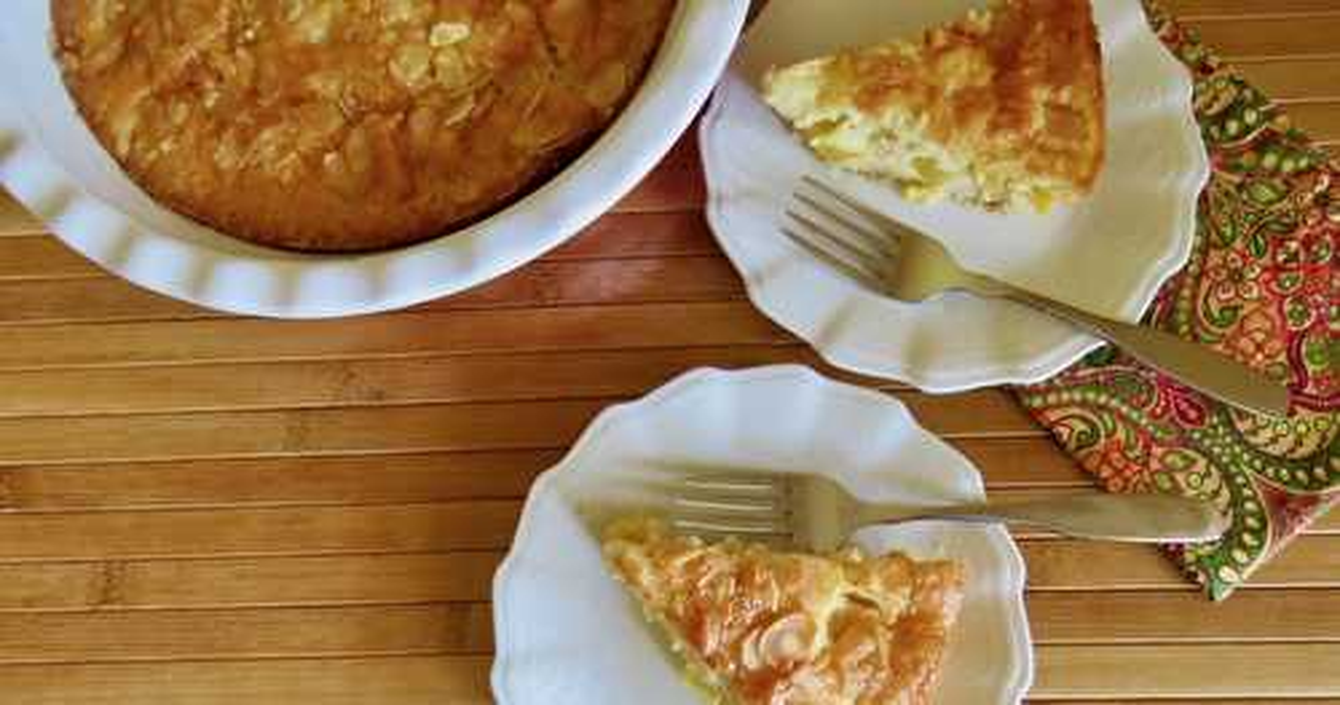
(1) For my lab report, what is the width of the fork tines at pixel (732,507)?
Solution: 0.8 inches
(2) What's the biggest dimension of the fork handle at pixel (1084,516)?
(A) 1.2 inches (B) 2.3 inches (C) 4.4 inches
Solution: C
(3) The fork at pixel (842,513), length end to end?
(A) 3.7 inches (B) 7.0 inches
Solution: B
(4) please estimate depth for the fork at pixel (842,513)
(A) 26.5 inches (B) 52.5 inches (C) 104.2 inches (D) 206.7 inches
Solution: A
